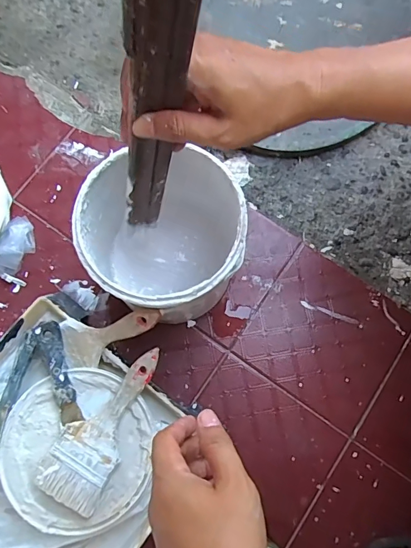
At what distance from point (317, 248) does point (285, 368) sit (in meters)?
0.20

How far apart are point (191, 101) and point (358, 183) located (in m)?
0.49

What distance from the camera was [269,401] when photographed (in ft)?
1.90

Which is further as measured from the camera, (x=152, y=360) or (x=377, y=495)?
(x=377, y=495)

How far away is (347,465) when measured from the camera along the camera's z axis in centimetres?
56.6

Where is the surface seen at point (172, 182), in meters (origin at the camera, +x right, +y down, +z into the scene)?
(-0.047, -0.132, 0.606)

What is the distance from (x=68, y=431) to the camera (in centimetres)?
48.1

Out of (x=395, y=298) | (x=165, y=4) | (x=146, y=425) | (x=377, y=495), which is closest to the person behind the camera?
(x=165, y=4)

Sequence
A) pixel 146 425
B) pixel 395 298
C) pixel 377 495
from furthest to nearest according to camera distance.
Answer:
1. pixel 395 298
2. pixel 377 495
3. pixel 146 425

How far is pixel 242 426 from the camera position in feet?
1.87

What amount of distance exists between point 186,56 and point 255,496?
0.28m

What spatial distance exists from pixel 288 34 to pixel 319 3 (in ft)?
0.29

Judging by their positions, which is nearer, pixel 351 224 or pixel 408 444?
pixel 408 444

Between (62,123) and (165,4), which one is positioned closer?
(165,4)

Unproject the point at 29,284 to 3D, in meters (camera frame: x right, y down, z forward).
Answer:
(-0.262, 0.016, 0.623)

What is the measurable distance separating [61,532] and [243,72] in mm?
503

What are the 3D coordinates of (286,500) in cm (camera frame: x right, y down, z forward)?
(10.6, 29.7, 54.9)

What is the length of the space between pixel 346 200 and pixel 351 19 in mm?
340

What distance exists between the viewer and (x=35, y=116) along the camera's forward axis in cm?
69.9

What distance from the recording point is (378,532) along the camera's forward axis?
1.793 ft

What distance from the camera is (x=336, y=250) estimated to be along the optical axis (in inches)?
26.25

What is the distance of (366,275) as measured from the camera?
66.0cm

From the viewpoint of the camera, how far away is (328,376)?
1.929 feet
